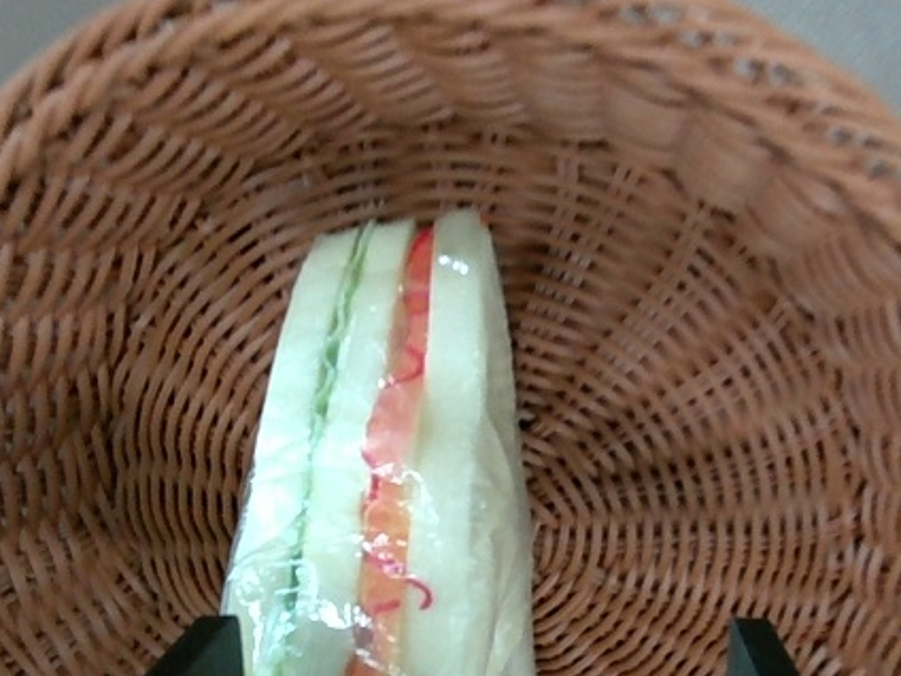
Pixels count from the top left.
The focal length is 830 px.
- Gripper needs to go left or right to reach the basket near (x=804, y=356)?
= right
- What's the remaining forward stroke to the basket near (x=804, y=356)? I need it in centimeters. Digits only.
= 6.1
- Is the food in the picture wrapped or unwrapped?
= It is wrapped in clear plastic.
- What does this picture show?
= A plastic-wrapped sandwich with green and red-orange filling layers lies in a brown woven basket, with two dark gripper tips at the bottom edge.
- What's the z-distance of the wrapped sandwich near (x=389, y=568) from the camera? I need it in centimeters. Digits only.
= 15.6
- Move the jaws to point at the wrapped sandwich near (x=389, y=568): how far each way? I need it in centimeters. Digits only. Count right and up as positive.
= (-1.9, 1.5)
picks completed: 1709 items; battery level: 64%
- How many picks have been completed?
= 1709 items
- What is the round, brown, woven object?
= A wicker-style basket
